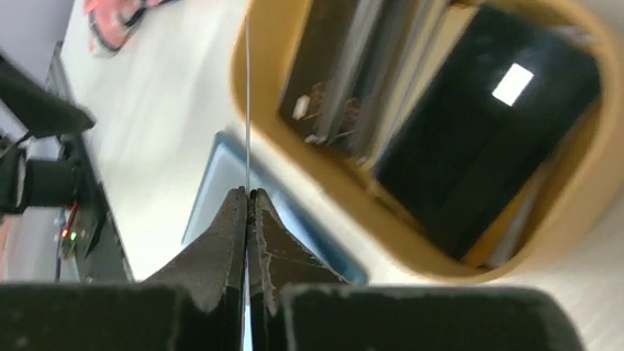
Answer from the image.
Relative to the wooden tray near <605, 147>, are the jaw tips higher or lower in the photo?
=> lower
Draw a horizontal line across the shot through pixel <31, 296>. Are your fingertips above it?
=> yes
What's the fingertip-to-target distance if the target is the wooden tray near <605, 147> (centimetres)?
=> 10.1 centimetres
